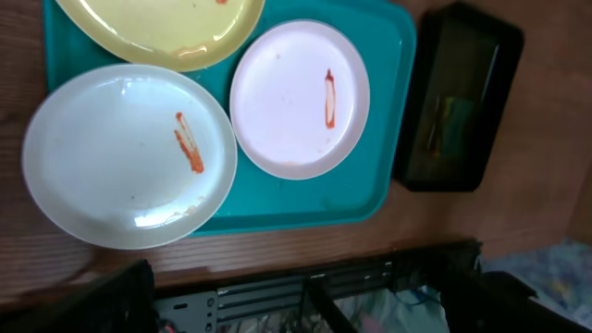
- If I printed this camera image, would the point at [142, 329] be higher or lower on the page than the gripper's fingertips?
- Lower.
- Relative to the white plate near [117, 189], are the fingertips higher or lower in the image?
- Lower.
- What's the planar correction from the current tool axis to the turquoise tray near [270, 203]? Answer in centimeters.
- Left: 3.5cm / down: 14.5cm.
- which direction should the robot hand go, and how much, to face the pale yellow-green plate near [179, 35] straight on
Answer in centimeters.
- Left: 11.7cm / up: 5.9cm.
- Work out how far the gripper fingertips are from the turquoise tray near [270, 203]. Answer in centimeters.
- 30.3cm.
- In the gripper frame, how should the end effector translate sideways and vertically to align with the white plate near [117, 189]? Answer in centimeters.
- Left: 18.5cm / down: 8.3cm.
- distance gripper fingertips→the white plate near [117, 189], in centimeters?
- 28.1cm.
